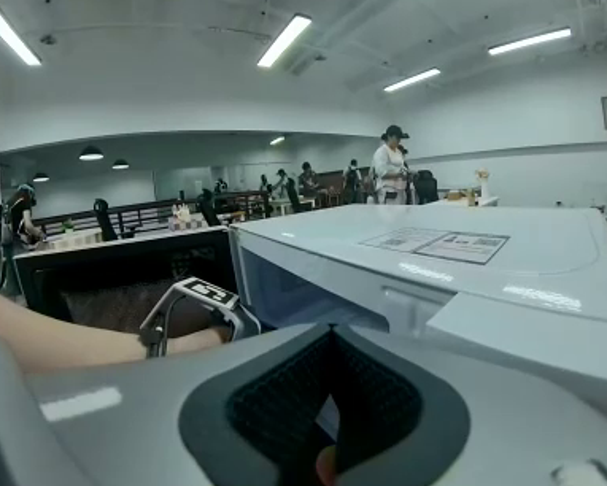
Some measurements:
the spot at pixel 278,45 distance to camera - 2.4 m
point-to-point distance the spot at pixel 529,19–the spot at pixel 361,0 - 2.6 m
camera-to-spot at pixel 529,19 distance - 1.6 m
